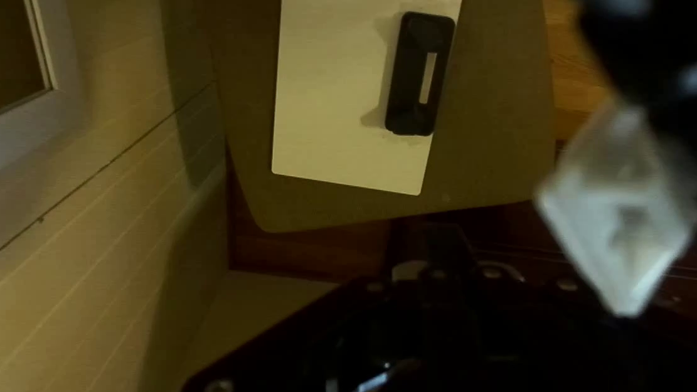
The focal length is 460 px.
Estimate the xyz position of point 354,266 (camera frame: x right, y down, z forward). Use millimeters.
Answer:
(16, 189, 1234)

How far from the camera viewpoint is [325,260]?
123.9cm

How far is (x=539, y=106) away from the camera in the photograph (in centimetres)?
55.2

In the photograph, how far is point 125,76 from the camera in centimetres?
61.3

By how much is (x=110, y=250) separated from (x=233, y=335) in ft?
1.732

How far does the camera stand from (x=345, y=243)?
3.932 feet

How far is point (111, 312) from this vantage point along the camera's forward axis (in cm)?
67.9

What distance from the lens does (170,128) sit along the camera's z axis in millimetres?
777

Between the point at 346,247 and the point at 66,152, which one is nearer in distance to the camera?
the point at 66,152

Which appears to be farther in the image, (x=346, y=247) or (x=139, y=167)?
(x=346, y=247)

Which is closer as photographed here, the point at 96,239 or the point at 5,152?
the point at 5,152

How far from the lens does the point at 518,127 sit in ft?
1.852

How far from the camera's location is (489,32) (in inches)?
20.29

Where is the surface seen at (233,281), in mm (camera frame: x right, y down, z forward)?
(-311, 232, 1251)

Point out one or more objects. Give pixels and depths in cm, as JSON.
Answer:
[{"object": "white board", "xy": [332, 95], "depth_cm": 55.6}, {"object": "chair seat", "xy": [495, 157], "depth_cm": 58.5}]

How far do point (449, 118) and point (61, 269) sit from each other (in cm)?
49.3

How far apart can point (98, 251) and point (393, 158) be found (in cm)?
40.8

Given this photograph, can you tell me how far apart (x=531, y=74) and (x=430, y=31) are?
0.136m
